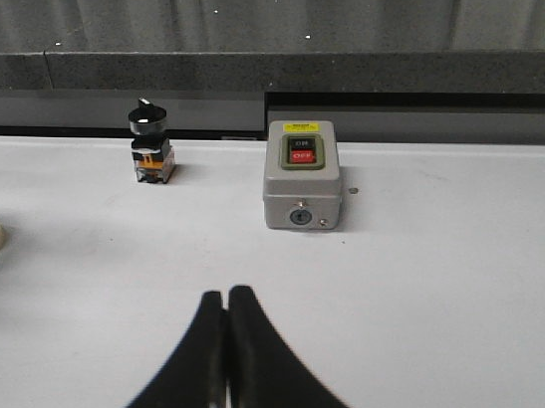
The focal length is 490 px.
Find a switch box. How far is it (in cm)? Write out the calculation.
Pixel: (302, 176)
Edges: (264, 175), (340, 175)
Apparent size = 340 − 264 = 76 px
Physical size ≈ 5.6 cm
Depth = focal length × physical size ÷ apparent size = 490 × 5.6 ÷ 76 = 36.1 cm
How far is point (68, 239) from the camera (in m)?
0.40
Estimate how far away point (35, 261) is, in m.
0.38
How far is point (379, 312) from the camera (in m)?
0.32
